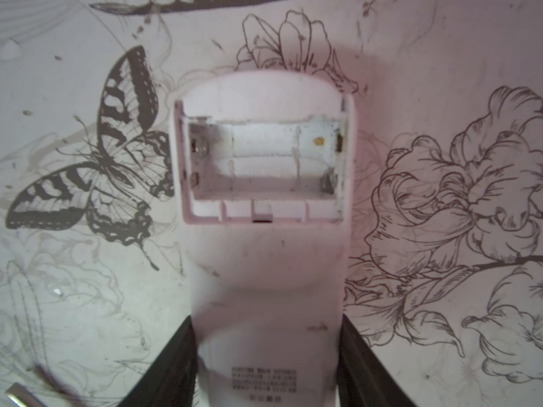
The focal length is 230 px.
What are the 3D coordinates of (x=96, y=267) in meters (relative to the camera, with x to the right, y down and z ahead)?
(-0.080, 0.027, 0.103)

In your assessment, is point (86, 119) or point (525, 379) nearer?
point (86, 119)

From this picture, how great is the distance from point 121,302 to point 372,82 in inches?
5.86

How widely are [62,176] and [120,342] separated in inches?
3.01

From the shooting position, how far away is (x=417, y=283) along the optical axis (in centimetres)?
11.9

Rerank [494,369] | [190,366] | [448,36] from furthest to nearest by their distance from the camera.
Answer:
[494,369]
[448,36]
[190,366]

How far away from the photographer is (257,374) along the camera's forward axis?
0.265 ft

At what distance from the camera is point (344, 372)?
84 mm

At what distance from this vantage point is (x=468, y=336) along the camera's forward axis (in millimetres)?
126

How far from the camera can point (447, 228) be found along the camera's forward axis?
0.384 ft

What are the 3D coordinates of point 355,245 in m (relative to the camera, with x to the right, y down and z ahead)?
(0.041, 0.019, 0.113)

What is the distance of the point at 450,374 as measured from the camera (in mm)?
129

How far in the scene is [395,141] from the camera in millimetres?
108

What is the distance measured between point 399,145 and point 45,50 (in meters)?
0.16

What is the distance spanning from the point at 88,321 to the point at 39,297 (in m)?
0.02

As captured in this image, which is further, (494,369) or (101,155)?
(494,369)

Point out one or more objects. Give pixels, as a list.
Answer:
- white remote control [262, 253]

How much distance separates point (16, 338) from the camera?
0.10 meters
